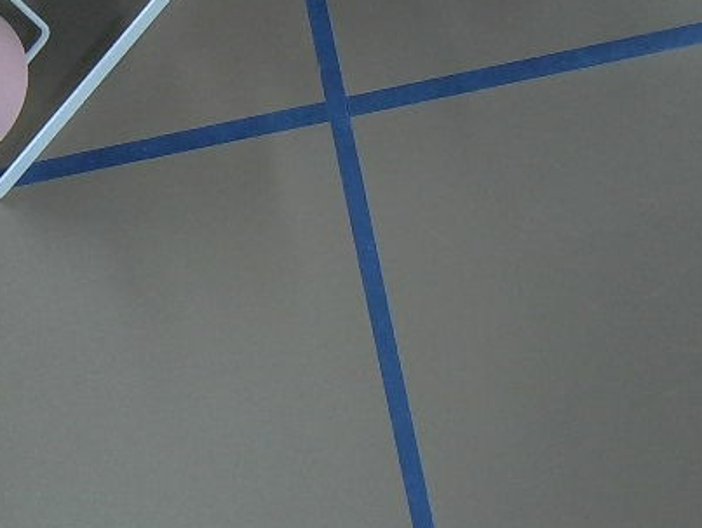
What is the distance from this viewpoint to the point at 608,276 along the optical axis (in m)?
0.38

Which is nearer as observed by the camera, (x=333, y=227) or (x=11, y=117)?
(x=11, y=117)

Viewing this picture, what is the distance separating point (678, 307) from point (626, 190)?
60mm

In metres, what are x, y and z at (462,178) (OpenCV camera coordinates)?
(0.053, -0.041, 0.384)

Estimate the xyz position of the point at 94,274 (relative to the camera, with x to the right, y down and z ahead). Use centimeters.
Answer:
(-12.3, 0.5, 39.2)

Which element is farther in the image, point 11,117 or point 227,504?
point 227,504

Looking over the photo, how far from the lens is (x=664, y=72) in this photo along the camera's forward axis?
1.246 ft

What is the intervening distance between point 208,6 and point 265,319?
154mm

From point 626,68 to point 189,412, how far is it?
26.5 cm

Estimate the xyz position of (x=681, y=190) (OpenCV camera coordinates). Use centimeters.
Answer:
(15.6, -3.5, 38.1)

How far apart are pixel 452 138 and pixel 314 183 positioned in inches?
2.72

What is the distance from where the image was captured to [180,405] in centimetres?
39.2

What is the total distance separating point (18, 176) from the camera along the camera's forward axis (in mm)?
389

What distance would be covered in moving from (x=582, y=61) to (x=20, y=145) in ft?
0.90

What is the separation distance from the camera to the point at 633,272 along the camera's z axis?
38.3 cm

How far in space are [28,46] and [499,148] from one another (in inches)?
9.11

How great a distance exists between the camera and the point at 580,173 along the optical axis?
15.05 inches

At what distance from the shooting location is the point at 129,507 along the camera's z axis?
394 millimetres

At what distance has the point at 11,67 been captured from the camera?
12.61 inches

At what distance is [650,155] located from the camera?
15.00 inches
